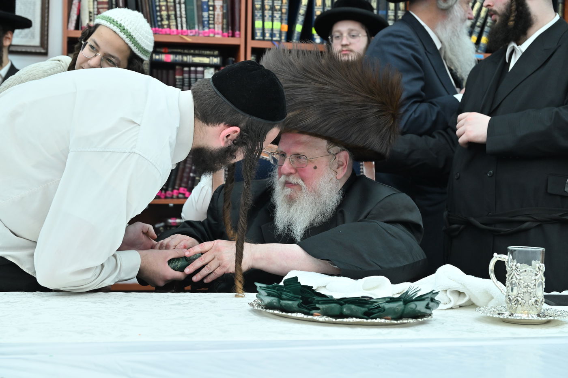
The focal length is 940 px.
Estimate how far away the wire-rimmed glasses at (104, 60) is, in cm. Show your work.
Edges: (82, 43), (118, 67)
Actual size ≈ 12.4 cm
Size in pixels = √((118 - 82)² + (67 - 43)²) = 43 px
Distance from the camera = focal length × actual size / size in pixels = 940 × 12.4 / 43 = 271.1 cm
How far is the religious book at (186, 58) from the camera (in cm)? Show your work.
Edges: (152, 56), (221, 60)
Actual size ≈ 29.8 cm
Size in pixels = √((221 - 152)² + (60 - 56)²) = 69 px
Distance from the camera = focal length × actual size / size in pixels = 940 × 29.8 / 69 = 406.0 cm
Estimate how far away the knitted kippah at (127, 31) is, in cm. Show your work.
Edges: (97, 15), (151, 54)
Actual size ≈ 19.2 cm
Size in pixels = √((151 - 97)² + (54 - 15)²) = 67 px
Distance from the camera = focal length × actual size / size in pixels = 940 × 19.2 / 67 = 269.4 cm
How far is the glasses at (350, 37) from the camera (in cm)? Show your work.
Edges: (329, 39), (367, 35)
Actual size ≈ 15.6 cm
Size in pixels = √((367 - 329)² + (39 - 35)²) = 38 px
Distance from the camera = focal length × actual size / size in pixels = 940 × 15.6 / 38 = 385.9 cm
